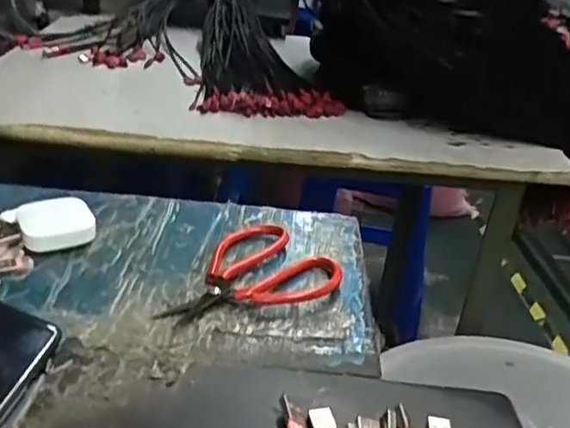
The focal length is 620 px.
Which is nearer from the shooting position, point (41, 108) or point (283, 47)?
point (41, 108)

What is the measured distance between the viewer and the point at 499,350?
88.8cm

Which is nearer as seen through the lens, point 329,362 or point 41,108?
point 329,362

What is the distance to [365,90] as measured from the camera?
0.864 metres

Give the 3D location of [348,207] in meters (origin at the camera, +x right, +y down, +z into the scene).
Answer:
(0.242, -0.023, 2.363)

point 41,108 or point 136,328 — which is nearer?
point 136,328

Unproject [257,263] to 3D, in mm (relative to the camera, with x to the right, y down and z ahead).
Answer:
(-19, 36, 441)

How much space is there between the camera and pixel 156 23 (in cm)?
123.8

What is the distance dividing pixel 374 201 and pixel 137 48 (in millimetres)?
1282

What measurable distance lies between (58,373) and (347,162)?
1.547 feet

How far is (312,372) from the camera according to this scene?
0.353m

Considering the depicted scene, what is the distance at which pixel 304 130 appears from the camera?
85.9cm

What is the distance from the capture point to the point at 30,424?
11.92 inches

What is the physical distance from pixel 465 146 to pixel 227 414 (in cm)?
56.0

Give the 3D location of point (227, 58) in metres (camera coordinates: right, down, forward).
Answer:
(-0.096, -0.262, 1.041)

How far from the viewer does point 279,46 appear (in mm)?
1144

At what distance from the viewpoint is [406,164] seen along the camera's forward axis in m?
0.719

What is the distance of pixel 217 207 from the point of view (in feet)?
1.668

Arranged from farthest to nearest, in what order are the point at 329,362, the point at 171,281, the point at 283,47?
the point at 283,47 → the point at 171,281 → the point at 329,362

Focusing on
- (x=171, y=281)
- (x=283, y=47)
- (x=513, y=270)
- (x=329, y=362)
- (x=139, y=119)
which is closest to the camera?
(x=329, y=362)

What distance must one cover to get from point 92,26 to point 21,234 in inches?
35.94

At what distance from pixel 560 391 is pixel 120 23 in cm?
101.0
